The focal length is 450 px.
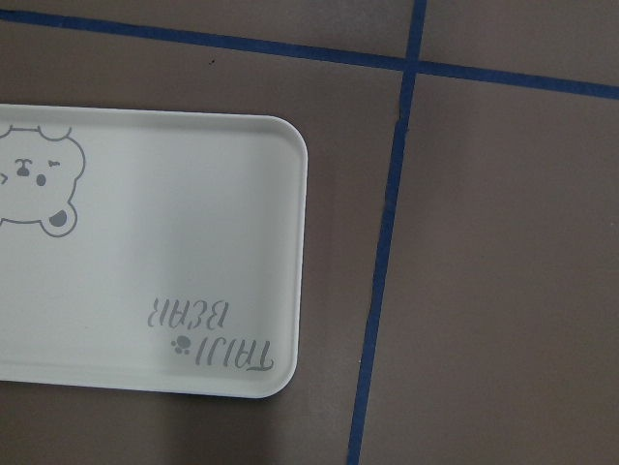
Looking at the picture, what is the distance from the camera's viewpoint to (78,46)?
0.36 meters

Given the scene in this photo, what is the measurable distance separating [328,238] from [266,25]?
0.18 metres

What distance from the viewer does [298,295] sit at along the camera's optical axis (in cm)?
36.0

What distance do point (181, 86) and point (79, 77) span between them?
8.4 centimetres

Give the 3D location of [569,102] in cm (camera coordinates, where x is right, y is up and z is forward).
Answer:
(20.6, 10.3, 35.5)

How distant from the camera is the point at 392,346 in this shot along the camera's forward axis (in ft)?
1.19

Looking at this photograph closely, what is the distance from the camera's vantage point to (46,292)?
0.37 meters

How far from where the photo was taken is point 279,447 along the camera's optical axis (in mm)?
367

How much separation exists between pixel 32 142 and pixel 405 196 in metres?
0.31

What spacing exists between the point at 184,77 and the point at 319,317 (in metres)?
0.22

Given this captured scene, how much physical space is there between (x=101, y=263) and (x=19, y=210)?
80 mm

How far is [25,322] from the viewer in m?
0.37

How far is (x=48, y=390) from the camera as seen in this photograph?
0.37 metres

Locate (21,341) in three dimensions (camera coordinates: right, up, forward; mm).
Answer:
(-239, -91, 369)

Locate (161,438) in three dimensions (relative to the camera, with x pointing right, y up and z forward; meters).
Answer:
(-0.124, -0.171, 0.369)

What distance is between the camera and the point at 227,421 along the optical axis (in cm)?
36.8

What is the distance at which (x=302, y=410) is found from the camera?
366 mm

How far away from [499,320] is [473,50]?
217mm
